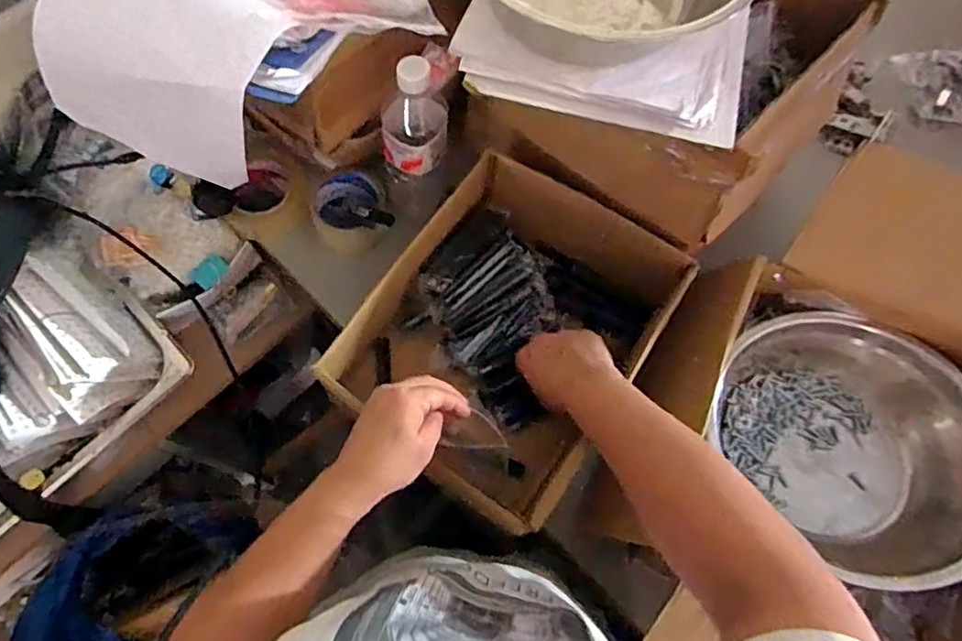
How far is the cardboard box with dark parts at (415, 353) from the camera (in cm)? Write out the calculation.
Endpoints: (609, 209), (429, 478)
Real size ≈ 34.8 cm
Size in pixels = √((609 − 429)² + (478 − 209)²) = 324 px
Focal length ≈ 590 px
Distance = focal length × real size / size in pixels = 590 × 34.8 / 324 = 63.4 cm
